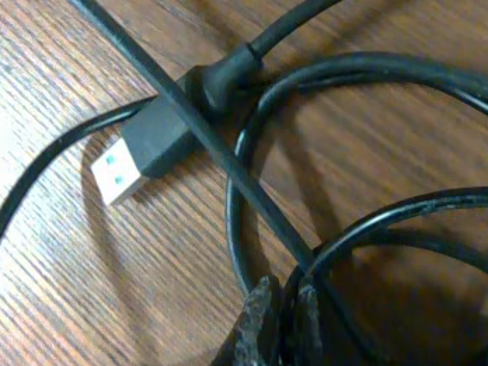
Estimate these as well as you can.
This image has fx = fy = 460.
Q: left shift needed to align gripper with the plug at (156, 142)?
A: yes
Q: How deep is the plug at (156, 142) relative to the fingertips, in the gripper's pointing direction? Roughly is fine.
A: 2 centimetres
